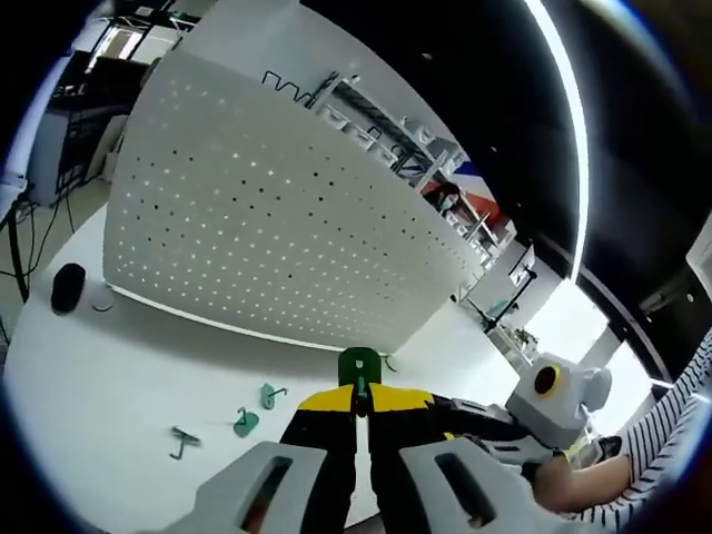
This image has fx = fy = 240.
**Question:** Let me know the depth of pixel <450, 306>.
**Answer:** 68.4 inches

**Question:** In three-dimensional space, how far apart are the white perforated pegboard @ <256, 223> and pixel <495, 217>?
**Answer:** 204.4 inches

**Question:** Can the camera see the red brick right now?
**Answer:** no

